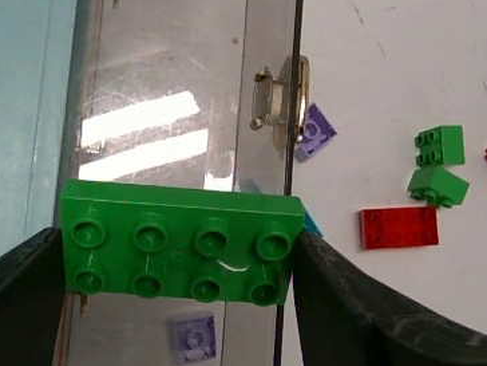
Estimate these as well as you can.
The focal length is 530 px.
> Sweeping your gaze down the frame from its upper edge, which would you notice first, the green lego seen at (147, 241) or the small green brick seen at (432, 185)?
The small green brick.
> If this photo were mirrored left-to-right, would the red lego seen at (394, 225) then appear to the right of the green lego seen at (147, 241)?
No.
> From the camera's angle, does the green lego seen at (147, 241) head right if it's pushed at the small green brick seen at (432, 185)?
Yes.
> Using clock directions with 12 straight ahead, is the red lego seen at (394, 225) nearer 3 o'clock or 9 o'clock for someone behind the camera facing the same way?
3 o'clock.
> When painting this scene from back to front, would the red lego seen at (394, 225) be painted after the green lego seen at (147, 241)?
No.
